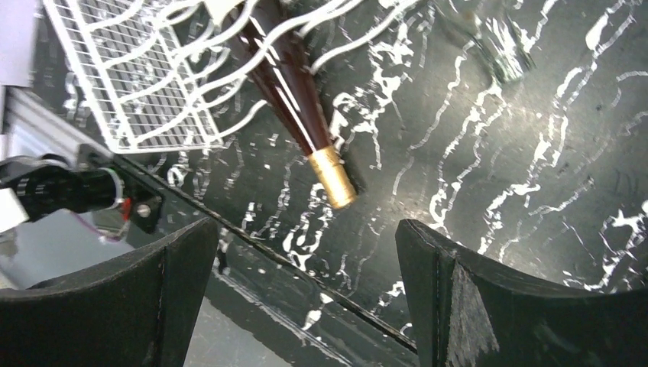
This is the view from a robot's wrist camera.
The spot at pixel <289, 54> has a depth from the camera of 32.9 centimeters.
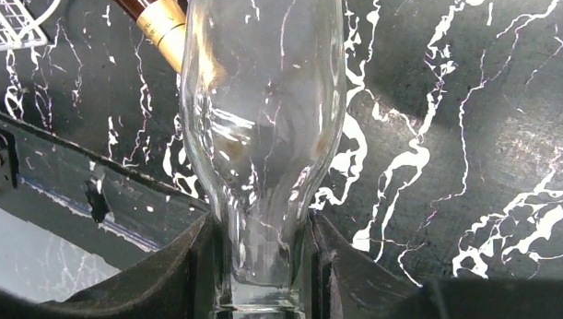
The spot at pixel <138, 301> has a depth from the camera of 6.5 centimeters.
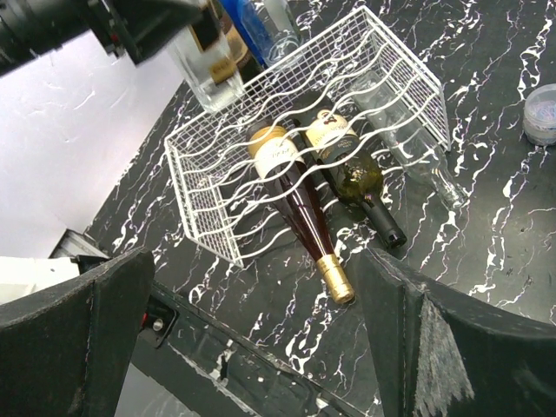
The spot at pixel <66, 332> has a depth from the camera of 8.5 centimeters.
